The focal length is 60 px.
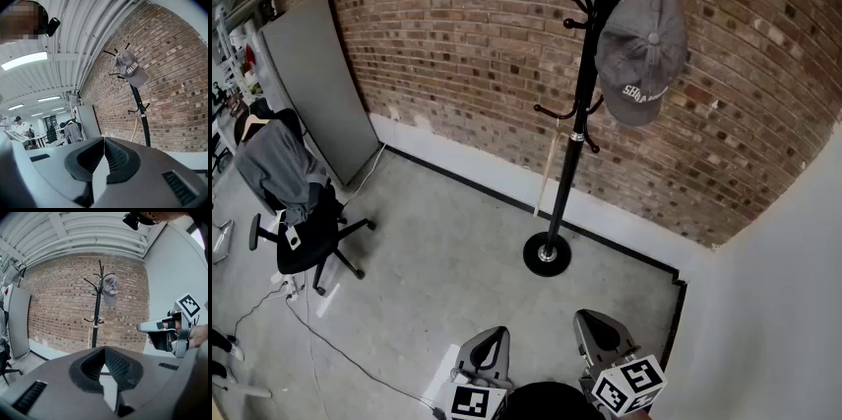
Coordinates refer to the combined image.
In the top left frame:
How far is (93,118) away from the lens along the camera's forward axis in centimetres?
208.7

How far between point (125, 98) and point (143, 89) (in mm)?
345

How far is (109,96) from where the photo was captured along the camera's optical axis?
139.1cm

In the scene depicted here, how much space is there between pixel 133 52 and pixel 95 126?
2.180 m

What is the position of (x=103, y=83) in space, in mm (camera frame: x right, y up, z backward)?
(-6, 518, -1477)

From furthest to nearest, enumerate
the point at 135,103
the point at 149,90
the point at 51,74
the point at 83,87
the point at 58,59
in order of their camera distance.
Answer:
1. the point at 83,87
2. the point at 51,74
3. the point at 58,59
4. the point at 135,103
5. the point at 149,90

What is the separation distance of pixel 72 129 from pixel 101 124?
911mm

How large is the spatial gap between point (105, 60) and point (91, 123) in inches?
74.25

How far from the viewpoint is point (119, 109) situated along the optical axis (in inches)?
47.44

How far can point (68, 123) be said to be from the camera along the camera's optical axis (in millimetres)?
1525

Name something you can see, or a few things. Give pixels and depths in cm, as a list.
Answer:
- cap (130, 68): 33.0 cm

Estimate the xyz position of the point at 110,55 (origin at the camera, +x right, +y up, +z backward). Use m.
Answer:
(0.138, 1.022, -1.098)

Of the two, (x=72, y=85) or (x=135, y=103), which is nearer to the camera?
(x=135, y=103)

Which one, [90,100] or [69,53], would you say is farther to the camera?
[90,100]

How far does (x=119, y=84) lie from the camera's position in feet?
3.592

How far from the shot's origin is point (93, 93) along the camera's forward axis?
2.051 meters

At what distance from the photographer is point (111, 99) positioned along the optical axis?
4.431 ft

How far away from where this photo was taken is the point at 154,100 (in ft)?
2.166
